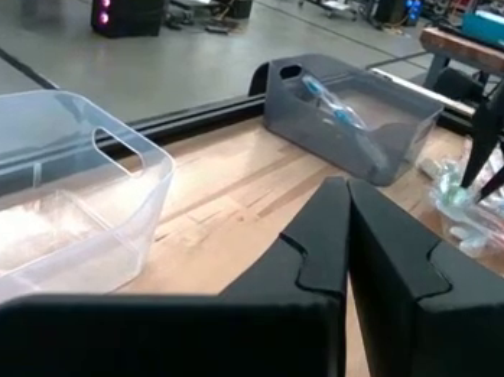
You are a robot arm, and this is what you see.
**left or right for the grey bin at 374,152**
Right

**How far does the arm still need to advance before the fingertips are even with the grey bin? [m]**
0.376 meters

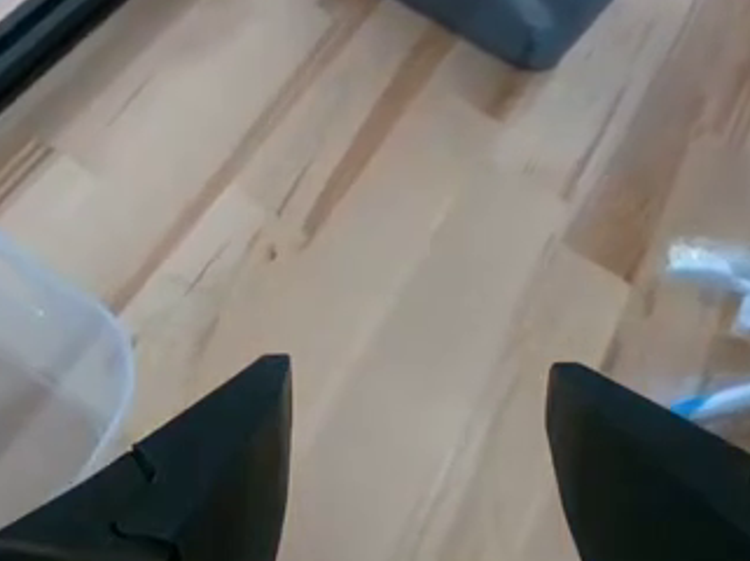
**left or right for the grey bin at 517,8**
Right

**How far does the arm still need to advance before the fingertips are even with the grey bin? [m]**
0.294 meters

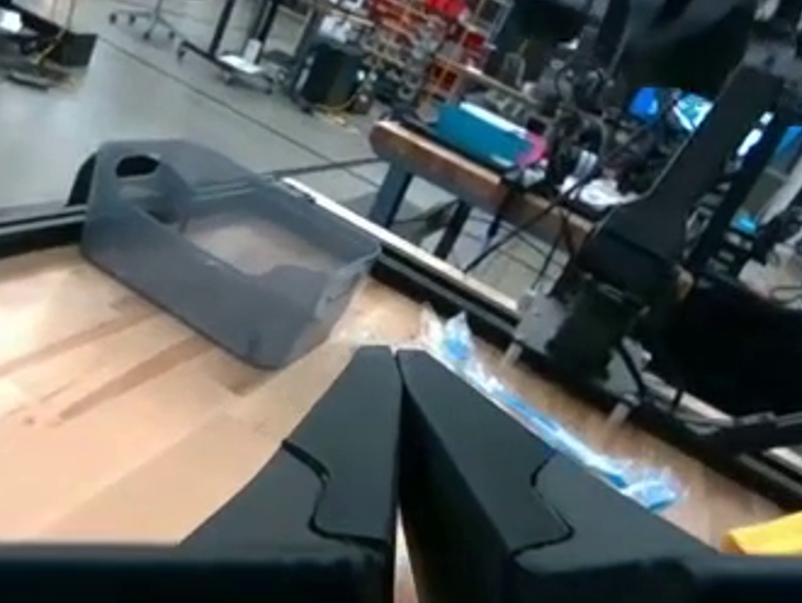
**left or right for the grey bin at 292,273**
Left

**How far does the arm still need to advance before the fingertips are even with the grey bin? [m]**
0.387 meters

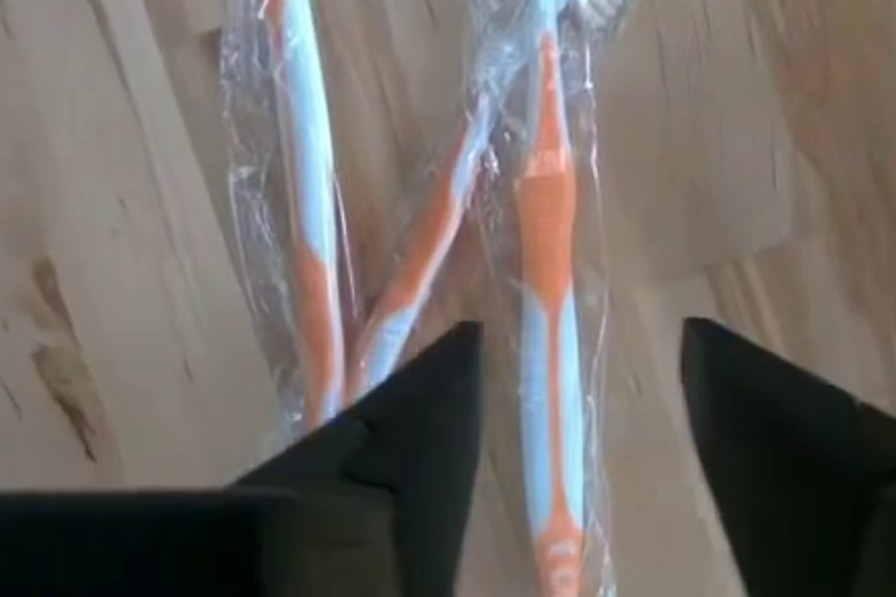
**left or right for the toothbrush at 303,106**
Left

**How far does the arm still need to advance before the fingertips are even with the toothbrush at 303,106? [m]**
0.055 meters

